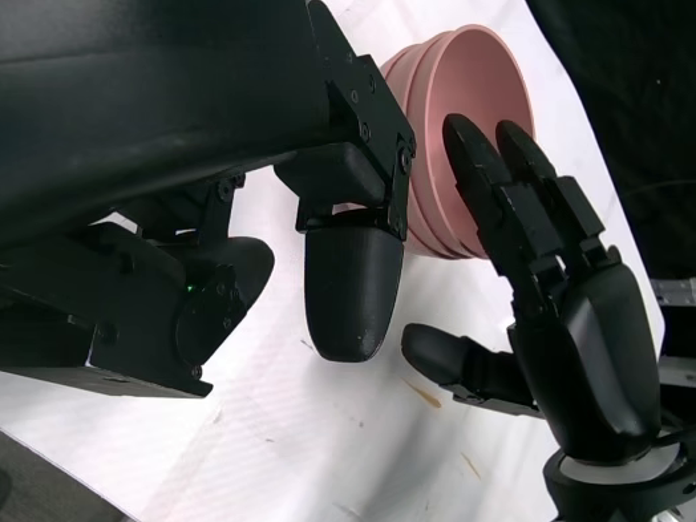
Question: camera to the spot at pixel (239,397) distance pls
(A) 6 inches
(B) 10 inches
Answer: (B) 10 inches

Question: If you measured from the camera, how much farther would the spot at pixel (21,485) be than the spot at pixel (63,444)?
(A) 10 inches
(B) 20 inches
(C) 29 inches
(D) 14 inches
Answer: (B) 20 inches

Question: Camera distance of the spot at pixel (193,121)?
(A) 3 inches
(B) 5 inches
Answer: (A) 3 inches

